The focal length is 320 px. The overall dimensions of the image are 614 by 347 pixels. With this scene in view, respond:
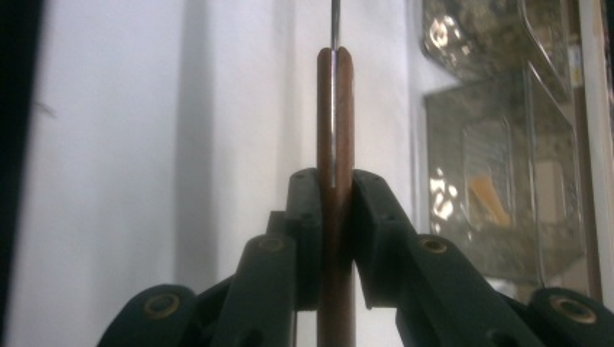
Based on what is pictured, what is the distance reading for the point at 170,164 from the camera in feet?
0.380

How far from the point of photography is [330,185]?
8.8 cm

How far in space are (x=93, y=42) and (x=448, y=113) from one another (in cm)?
23.5

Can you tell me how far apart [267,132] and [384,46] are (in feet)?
0.432

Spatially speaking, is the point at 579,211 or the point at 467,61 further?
the point at 579,211

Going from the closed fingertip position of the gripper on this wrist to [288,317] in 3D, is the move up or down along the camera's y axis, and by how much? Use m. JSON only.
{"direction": "down", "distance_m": 0.016}

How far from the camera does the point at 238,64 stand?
0.139m

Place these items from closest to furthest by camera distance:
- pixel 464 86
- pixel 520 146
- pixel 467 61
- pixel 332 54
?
1. pixel 332 54
2. pixel 520 146
3. pixel 464 86
4. pixel 467 61

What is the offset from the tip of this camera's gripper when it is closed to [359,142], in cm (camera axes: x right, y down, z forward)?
(2.5, -2.6, 8.6)

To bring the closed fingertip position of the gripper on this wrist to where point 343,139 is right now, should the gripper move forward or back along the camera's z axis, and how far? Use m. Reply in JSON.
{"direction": "back", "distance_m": 0.024}

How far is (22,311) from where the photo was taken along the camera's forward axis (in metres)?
0.085

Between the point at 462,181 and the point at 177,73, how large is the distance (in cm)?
20.8

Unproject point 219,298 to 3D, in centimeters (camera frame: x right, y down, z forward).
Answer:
(-1.8, 2.5, 6.4)

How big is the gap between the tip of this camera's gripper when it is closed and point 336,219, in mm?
26

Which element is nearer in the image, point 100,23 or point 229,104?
point 100,23

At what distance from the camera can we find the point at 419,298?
0.061 m

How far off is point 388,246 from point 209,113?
0.298ft

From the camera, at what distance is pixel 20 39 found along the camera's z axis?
0.089 metres

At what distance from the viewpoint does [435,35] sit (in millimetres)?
263

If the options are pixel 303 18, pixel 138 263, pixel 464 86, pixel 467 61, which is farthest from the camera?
pixel 467 61

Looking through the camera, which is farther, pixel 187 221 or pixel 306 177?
pixel 187 221

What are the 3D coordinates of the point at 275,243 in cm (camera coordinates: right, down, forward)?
(-0.7, 1.5, 6.9)

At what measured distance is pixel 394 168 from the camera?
226 millimetres

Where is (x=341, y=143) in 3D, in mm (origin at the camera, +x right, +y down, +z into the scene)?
(10, -8, 88)

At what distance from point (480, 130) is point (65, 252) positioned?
0.814 feet

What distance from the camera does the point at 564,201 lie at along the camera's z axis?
0.391 meters
